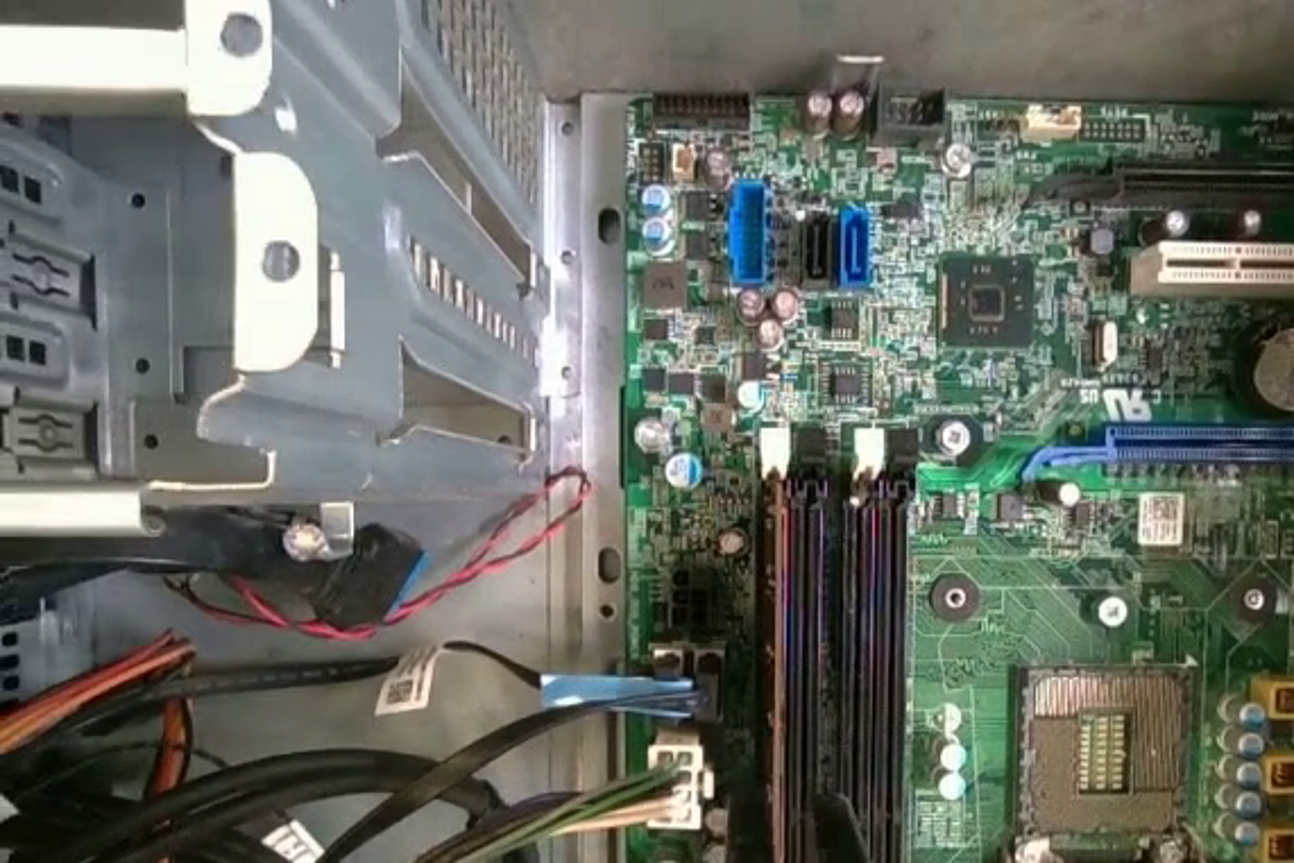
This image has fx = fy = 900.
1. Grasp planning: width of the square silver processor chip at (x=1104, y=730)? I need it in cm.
4.2
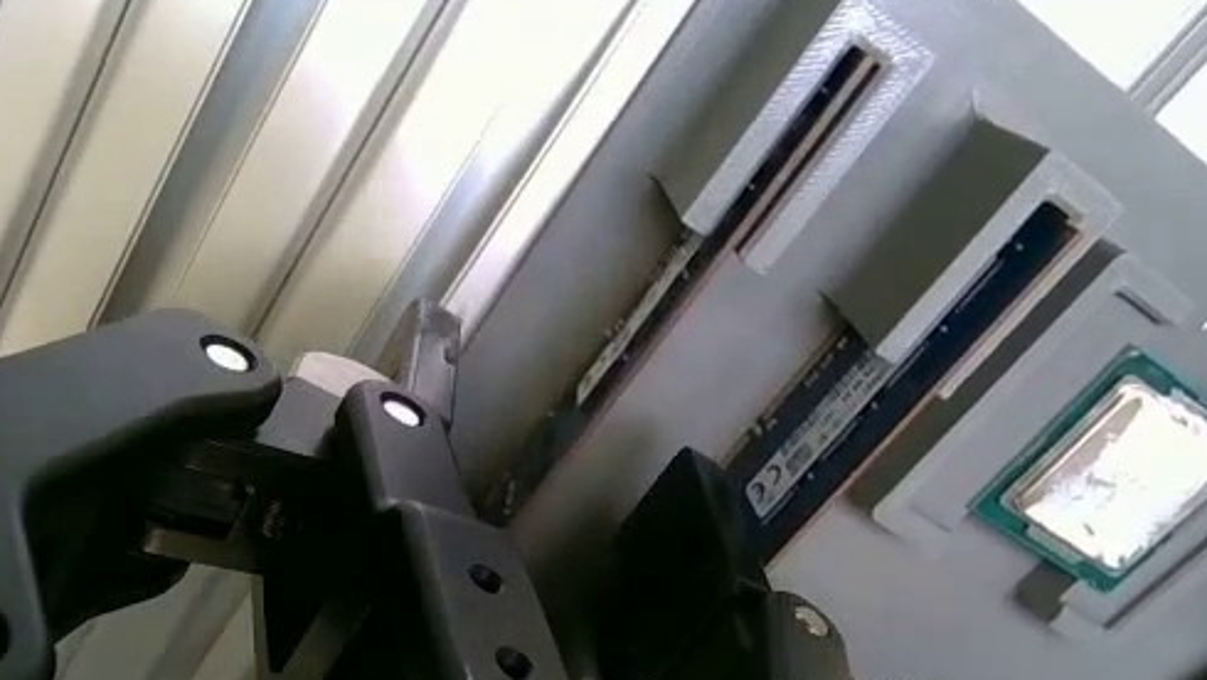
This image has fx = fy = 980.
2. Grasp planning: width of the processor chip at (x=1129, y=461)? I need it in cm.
3.7
